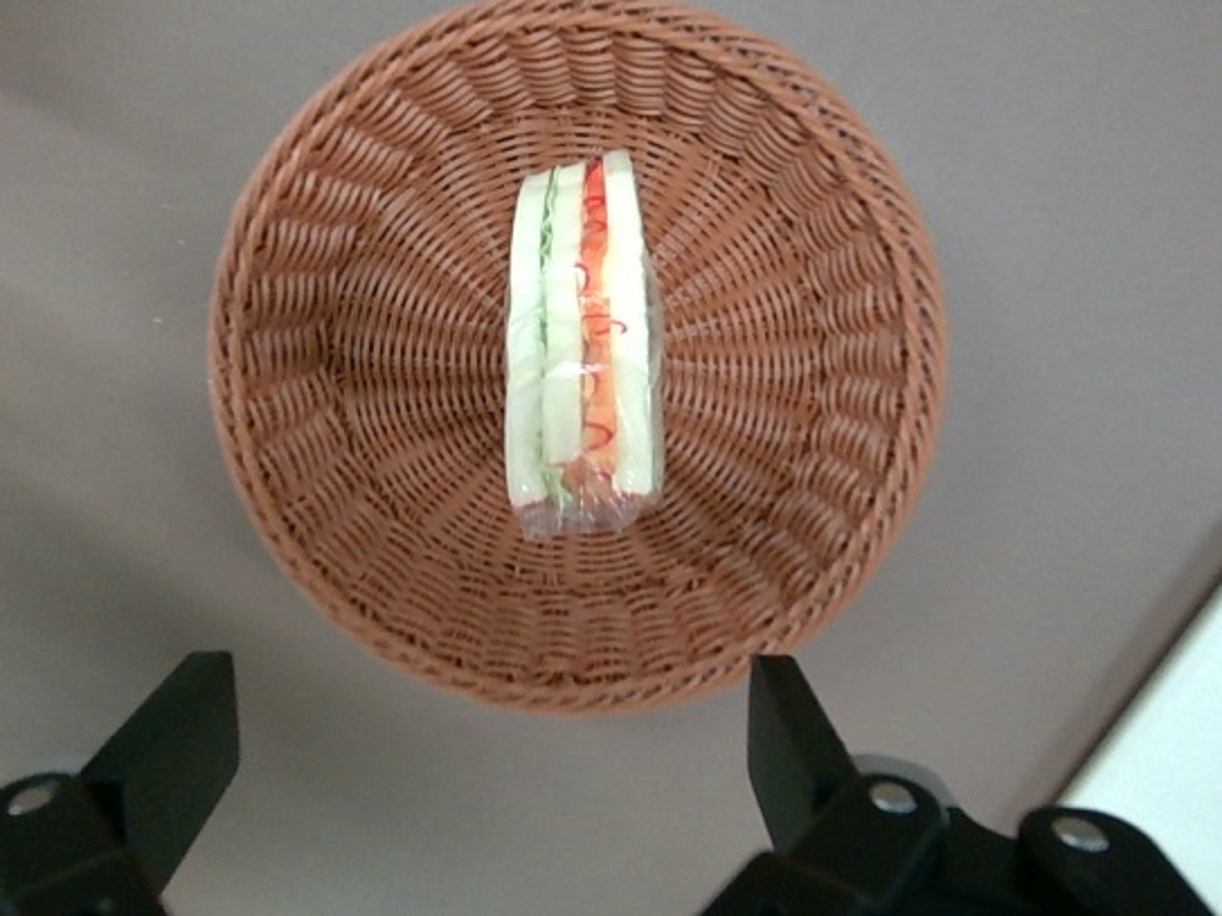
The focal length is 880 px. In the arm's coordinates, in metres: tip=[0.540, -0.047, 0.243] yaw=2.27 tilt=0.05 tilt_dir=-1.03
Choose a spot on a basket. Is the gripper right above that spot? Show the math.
Basket: pixel (361, 313)
Where the gripper would land: (542, 495)
Offset right in the picture: about -0.088 m
Offset up in the picture: about 0.049 m
Picture right, in the arm's axes = (cos(yaw), sin(yaw)) = (cos(2.27), sin(2.27)) = (-0.644, 0.765)
Picture up, in the arm's axes = (-sin(yaw), cos(yaw)) = (-0.765, -0.644)
Move = offset right * picture right + offset up * picture up = -0.088 * (-0.644, 0.765) + 0.049 * (-0.765, -0.644) = (0.019, -0.099) m
New position = tip + move = (0.540, -0.047) + (0.019, -0.099) = (0.559, -0.146) m
Length of the move = sqrt(0.019^2 + (-0.099)^2) = 0.101 m
Lined up (within 0.02 m)? 0.101 >= 0.02, so no
